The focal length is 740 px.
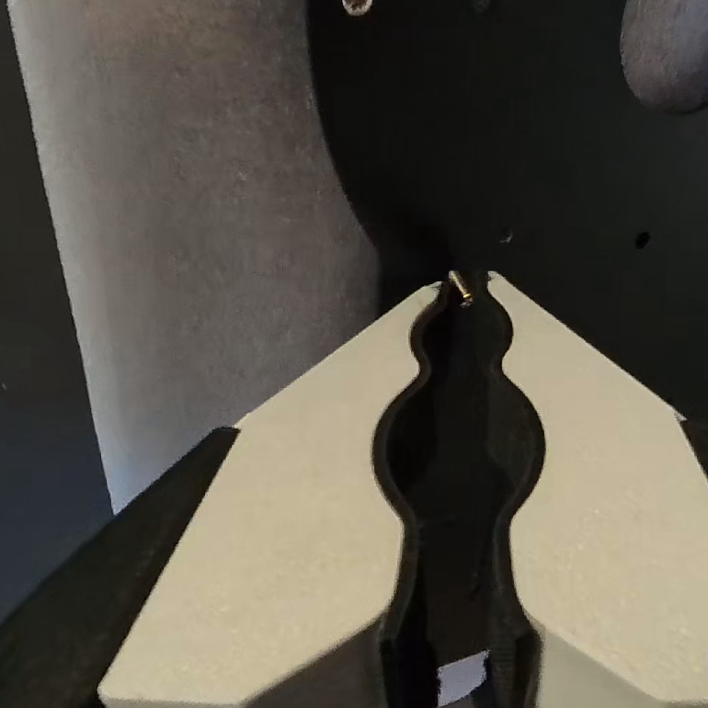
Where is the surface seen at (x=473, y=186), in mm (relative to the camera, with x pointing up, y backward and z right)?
(33, -145, 25)

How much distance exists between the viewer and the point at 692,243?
0.567ft

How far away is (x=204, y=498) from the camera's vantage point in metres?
0.089

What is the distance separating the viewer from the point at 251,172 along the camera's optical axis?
0.140 meters

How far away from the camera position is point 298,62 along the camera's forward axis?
5.14 inches

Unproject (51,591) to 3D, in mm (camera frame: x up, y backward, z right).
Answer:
(-24, -80, -29)

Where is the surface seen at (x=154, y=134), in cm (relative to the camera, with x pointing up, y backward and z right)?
(3.7, -13.1, -3.2)

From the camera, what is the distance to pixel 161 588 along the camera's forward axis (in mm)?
79

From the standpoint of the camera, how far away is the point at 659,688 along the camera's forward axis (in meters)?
0.061

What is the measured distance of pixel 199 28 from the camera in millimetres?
124

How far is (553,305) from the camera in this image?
17.0cm

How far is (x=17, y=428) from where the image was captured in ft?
0.526
